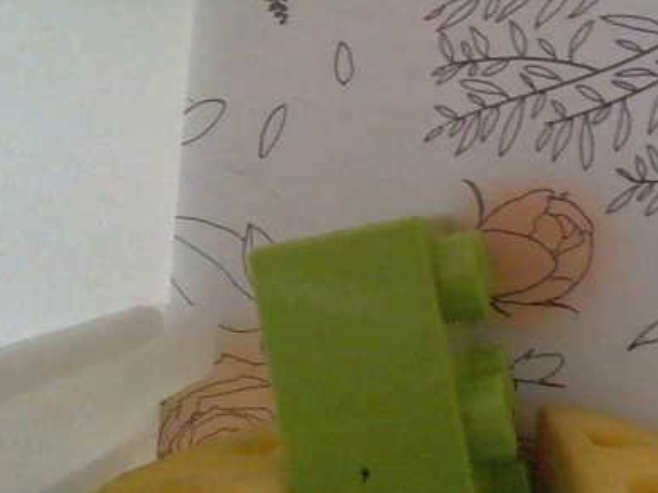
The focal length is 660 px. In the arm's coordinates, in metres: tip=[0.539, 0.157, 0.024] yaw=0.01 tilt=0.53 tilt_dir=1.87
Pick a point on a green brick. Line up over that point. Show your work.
Green brick: at (370, 409)
Going straight down, the gripper lands at: (433, 439)
Error right in the image ~ -0.003 m
Error up in the image ~ 0.011 m
Image right, in the arm's axes = (cos(yaw), sin(yaw)) = (cos(0.01), sin(0.01)) = (1.000, 0.010)
Image up, in the arm's axes = (-sin(yaw), cos(yaw)) = (-0.010, 1.000)
Move = error right * image right + error up * image up = -0.003 * (1.000, 0.010) + 0.011 * (-0.010, 1.000) = (-0.003, 0.011) m
Target = tip + move = (0.539, 0.157) + (-0.003, 0.011) = (0.536, 0.168) m
Distance to move = sqrt((-0.003)**2 + 0.011**2) = 0.011 m
Lined up to begin with (within 0.02 m)? 0.011 < 0.02, so yes
